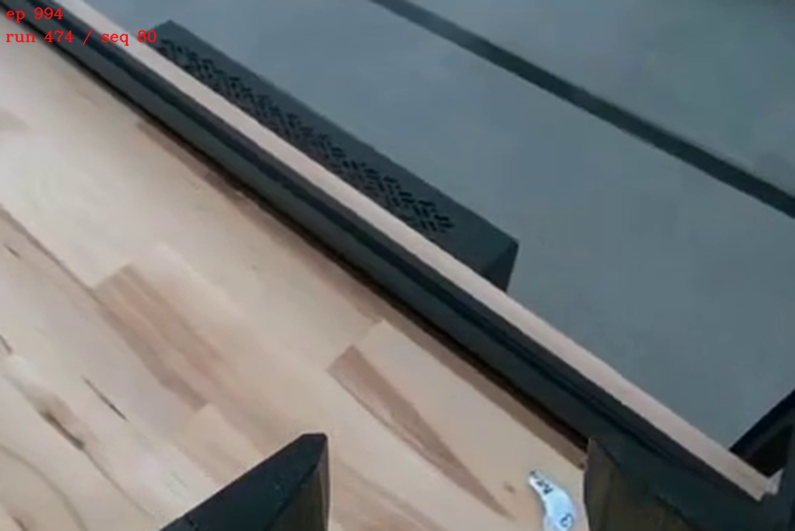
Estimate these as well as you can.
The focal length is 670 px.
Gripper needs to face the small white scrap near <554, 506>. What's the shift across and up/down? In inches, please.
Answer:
Right: 2.1 in, down: 4.1 in
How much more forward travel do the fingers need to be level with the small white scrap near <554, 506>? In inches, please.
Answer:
Roughly 5.7 in
